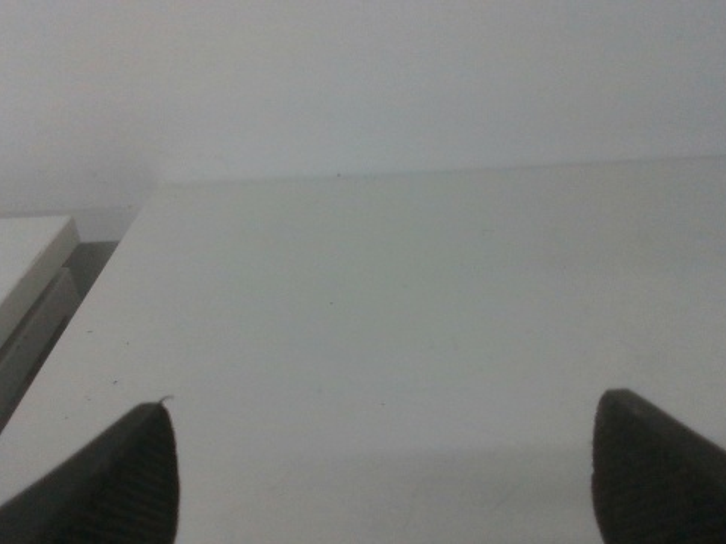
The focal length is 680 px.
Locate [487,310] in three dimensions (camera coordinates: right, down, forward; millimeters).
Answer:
(81, 25, 442)

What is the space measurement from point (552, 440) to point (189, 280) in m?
0.277

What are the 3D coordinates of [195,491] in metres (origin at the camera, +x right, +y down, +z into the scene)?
(-0.079, 0.104, 0.324)

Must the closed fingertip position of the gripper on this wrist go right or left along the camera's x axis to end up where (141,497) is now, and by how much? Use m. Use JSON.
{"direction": "left", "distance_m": 0.037}

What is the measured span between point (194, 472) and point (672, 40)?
1.693 ft

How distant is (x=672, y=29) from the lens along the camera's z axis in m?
0.579

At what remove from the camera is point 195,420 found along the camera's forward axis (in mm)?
366

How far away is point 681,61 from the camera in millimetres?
593

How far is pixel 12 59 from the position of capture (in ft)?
1.902

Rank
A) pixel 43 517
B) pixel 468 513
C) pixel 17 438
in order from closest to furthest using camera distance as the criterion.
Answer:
1. pixel 43 517
2. pixel 468 513
3. pixel 17 438

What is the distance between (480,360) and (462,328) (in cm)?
3.4

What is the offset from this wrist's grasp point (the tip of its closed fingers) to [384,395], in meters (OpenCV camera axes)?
(0.008, 0.037, 0.257)

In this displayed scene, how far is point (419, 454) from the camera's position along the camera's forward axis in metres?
0.338

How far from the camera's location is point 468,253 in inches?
20.08

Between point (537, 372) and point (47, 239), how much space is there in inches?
15.82

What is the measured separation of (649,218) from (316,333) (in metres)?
0.296

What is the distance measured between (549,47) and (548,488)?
15.84 inches

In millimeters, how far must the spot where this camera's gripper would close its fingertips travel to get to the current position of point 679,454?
48

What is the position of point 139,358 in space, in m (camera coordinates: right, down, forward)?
(-0.135, 0.053, 0.415)

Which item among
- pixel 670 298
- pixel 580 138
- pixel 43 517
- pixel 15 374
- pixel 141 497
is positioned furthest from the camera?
pixel 580 138

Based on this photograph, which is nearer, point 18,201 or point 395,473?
point 395,473

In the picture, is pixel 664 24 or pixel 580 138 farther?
pixel 580 138

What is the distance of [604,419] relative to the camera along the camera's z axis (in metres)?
0.114

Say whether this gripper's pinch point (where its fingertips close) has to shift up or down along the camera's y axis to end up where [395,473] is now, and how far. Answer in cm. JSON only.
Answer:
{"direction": "down", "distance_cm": 6.5}

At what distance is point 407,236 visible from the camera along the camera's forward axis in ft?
1.755

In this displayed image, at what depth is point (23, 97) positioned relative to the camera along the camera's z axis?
59.7 cm

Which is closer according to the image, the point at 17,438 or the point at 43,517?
the point at 43,517
